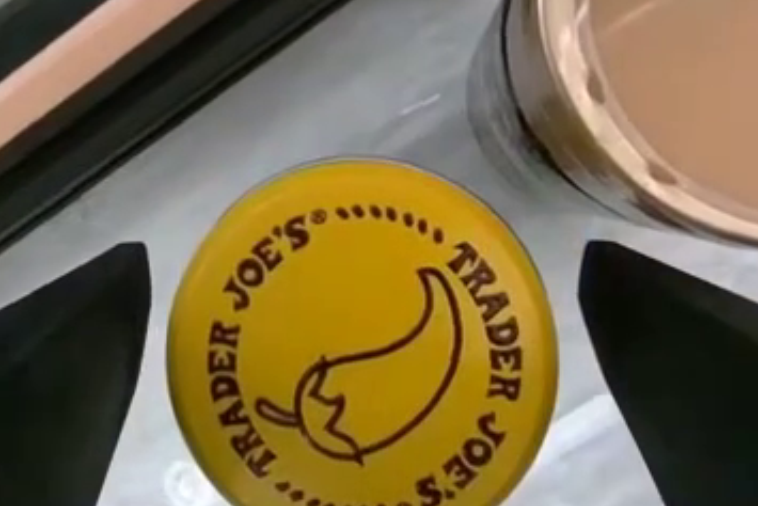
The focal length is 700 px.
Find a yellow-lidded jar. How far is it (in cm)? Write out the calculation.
Location: (366, 344)
Opposite edges: (169, 354), (556, 354)
Span in pixels = 556 - 169 = 387 px
True span ≈ 4.7 cm
Distance from the camera = focal length · true span / span in pixels = 700 · 4.7 / 387 = 8.5 cm
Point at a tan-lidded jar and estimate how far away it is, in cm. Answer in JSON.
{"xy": [739, 56], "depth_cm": 7.9}
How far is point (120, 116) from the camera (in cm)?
19.9
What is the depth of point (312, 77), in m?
0.205
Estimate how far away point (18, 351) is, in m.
0.070
